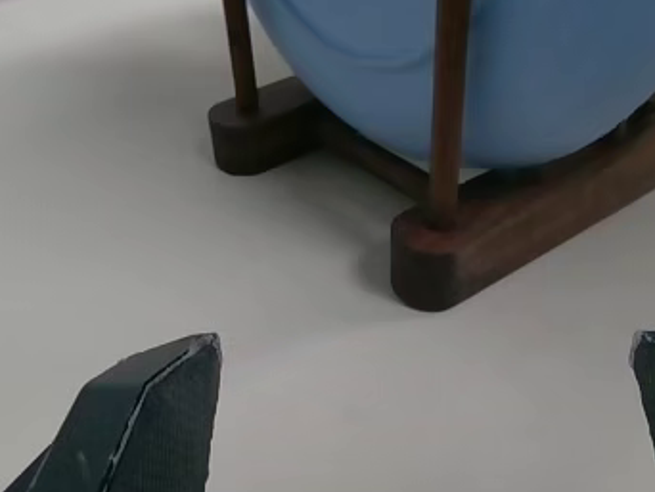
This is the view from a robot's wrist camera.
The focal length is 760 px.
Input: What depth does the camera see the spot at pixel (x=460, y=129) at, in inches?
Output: Roughly 7.6 in.
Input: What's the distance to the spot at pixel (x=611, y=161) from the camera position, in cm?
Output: Roughly 23.8 cm.
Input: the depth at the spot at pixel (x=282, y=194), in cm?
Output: Roughly 26.0 cm.
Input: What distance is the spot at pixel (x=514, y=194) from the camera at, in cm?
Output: Roughly 22.1 cm.
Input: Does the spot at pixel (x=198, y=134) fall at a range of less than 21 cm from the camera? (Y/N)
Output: N.
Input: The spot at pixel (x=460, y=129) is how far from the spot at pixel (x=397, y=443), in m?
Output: Roughly 0.080 m.
